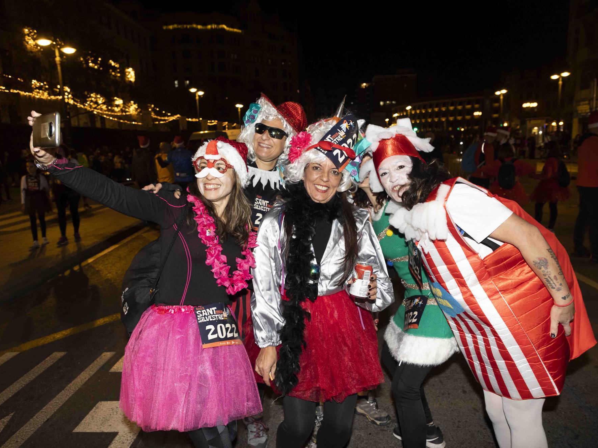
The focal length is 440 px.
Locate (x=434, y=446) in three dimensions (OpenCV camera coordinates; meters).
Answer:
(0.88, 1.44, 2.86)

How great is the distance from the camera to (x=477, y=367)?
2.32 metres

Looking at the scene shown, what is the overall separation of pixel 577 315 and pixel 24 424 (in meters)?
3.76

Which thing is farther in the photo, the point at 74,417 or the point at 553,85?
the point at 553,85

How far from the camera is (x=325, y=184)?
2569 mm

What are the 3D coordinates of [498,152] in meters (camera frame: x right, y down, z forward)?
(3.43, -1.24, 7.64)

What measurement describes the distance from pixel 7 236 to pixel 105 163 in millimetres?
11970

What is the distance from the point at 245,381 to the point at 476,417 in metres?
1.90

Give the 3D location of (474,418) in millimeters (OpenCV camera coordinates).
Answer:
(1284, 1424, 3251)

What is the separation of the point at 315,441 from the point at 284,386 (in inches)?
40.1

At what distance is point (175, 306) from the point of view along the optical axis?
2.40 m

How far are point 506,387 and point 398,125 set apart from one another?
1.49 metres

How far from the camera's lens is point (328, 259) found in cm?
252

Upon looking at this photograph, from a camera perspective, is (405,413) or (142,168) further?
(142,168)

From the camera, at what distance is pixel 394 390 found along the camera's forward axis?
2.57 m

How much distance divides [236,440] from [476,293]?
1.79 m

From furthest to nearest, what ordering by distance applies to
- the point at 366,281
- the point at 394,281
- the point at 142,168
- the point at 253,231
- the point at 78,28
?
1. the point at 78,28
2. the point at 142,168
3. the point at 394,281
4. the point at 253,231
5. the point at 366,281

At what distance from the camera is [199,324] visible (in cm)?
234

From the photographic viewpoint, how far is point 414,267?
2568 mm

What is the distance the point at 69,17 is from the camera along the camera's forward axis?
23268mm

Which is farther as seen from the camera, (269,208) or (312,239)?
(269,208)

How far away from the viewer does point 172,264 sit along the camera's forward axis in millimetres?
2438

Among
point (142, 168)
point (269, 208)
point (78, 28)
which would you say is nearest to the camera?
point (269, 208)
